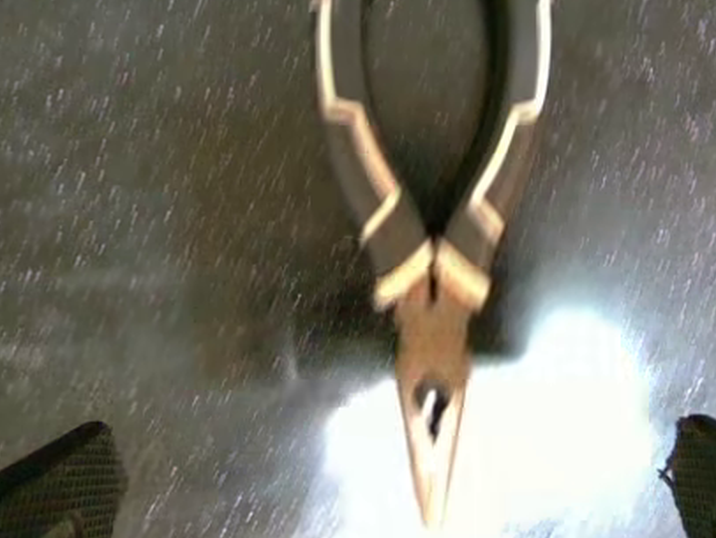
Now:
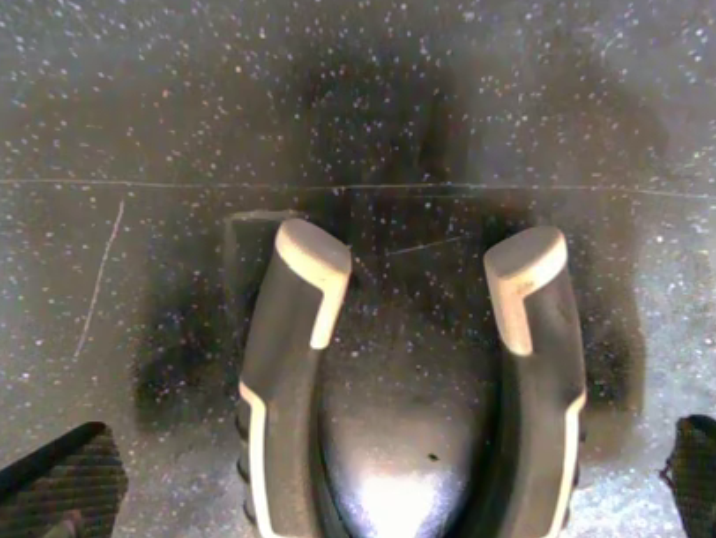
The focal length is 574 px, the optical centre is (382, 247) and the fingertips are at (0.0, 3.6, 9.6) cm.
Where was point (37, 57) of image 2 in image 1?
out of view
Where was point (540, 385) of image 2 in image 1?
out of view
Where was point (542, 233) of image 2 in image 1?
out of view
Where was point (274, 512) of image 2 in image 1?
[337, 75]
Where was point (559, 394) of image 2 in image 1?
out of view
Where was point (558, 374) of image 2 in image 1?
out of view
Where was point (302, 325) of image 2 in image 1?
out of view
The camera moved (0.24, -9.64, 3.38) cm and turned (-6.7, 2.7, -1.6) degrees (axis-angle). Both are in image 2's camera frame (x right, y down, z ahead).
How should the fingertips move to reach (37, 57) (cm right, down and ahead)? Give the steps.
Match in image 1: out of view, so can't triangulate
Depth ≈ 8.8 cm
Right of the camera = (x − centre x) × depth / focal length = (37 − 382) × 8.8 / 574 = -5.3 cm
Down from the camera = (y − centre y) × depth / focal length = (57 − 247) × 8.8 / 574 = -2.9 cm
From the fingertips = (right, down, depth) − fingertips = (-5.3, -2.9, 8.8) − (0.0, 3.6, 9.6) = (-5.3, -6.5, -0.8) cm
Is that point where the fingertips would close? no
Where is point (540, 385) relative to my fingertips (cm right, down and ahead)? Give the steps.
Match in image 1: out of view, so can't triangulate
Depth ≈ 8.8 cm
Right of the camera = (x − centre x) × depth / focal length = (540 − 382) × 8.8 / 574 = 2.4 cm
Down from the camera = (y − centre y) × depth / focal length = (385 − 247) × 8.8 / 574 = 2.1 cm
From the fingertips = (right, down, depth) − fingertips = (2.4, 2.1, 8.8) − (0.0, 3.6, 9.6) = (2.4, -1.5, -0.8) cm
Is that point where the fingertips would close? maybe
